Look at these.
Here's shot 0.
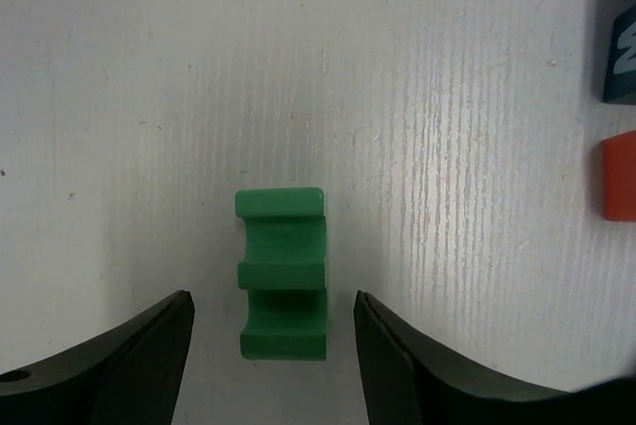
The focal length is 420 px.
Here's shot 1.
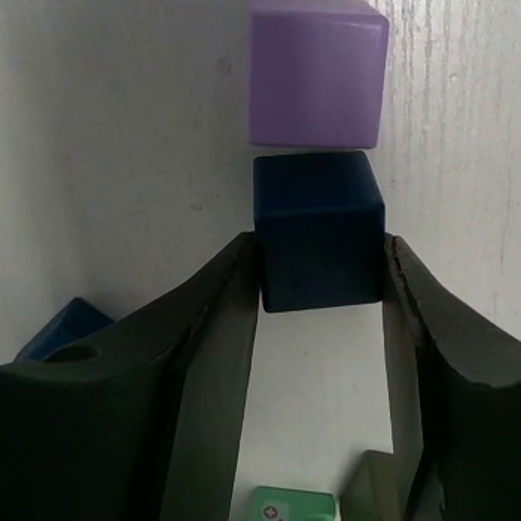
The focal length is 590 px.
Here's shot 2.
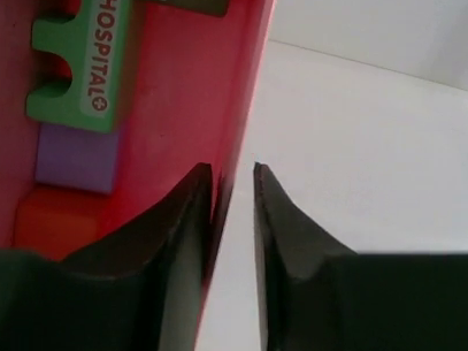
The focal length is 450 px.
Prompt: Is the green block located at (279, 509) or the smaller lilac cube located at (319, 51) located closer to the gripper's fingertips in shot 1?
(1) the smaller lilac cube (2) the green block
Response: 1

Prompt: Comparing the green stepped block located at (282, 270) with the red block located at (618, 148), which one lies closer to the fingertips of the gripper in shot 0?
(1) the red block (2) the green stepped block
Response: 2

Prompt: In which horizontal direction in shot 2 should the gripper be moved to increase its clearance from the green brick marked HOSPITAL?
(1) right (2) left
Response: 1

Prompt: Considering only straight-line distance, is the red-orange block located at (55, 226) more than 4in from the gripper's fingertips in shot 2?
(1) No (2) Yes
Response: 1

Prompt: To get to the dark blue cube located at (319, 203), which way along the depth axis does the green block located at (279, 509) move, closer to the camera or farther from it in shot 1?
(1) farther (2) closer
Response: 2

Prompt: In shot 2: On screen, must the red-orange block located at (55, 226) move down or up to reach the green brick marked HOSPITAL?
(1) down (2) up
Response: 2

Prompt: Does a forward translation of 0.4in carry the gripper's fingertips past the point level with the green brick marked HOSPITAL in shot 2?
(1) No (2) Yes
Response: 1

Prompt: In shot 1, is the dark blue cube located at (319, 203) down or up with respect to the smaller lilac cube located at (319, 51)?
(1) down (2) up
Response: 1

